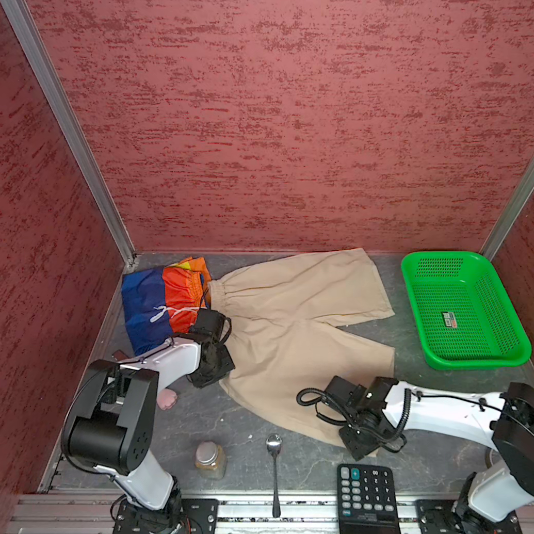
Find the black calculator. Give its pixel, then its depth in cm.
(369, 502), 75.7 cm
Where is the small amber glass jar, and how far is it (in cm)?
(210, 458), 72.3 cm
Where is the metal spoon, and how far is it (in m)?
(274, 442), 0.847 m
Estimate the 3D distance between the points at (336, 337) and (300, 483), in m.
0.377
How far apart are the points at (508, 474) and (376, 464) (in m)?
0.347
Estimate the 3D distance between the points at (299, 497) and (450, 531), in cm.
30.4
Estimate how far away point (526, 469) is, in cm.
46.3
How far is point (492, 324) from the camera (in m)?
1.040
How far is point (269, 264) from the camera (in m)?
1.181
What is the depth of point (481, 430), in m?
0.493
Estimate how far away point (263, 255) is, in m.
1.252
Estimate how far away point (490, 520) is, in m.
0.631
